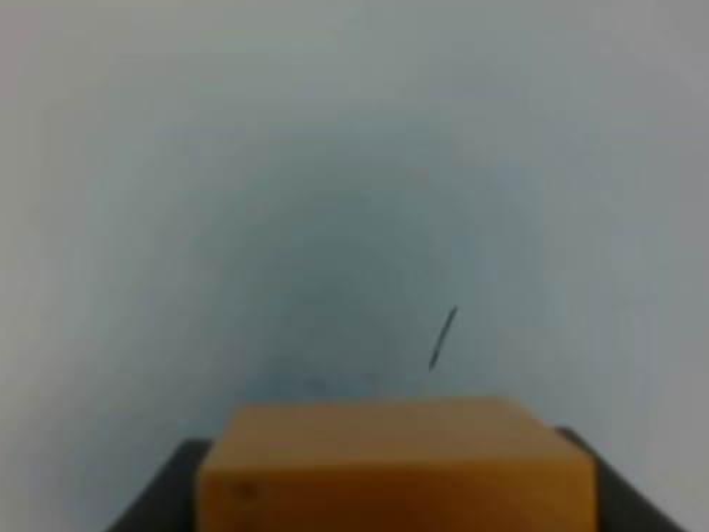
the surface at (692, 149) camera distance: 29.9 cm.
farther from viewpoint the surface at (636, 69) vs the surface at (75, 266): The surface at (636, 69).
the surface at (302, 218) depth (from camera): 24.8 cm.
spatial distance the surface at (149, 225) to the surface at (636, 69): 16.9 cm.
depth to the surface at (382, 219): 25.7 cm.
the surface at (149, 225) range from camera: 23.2 cm.
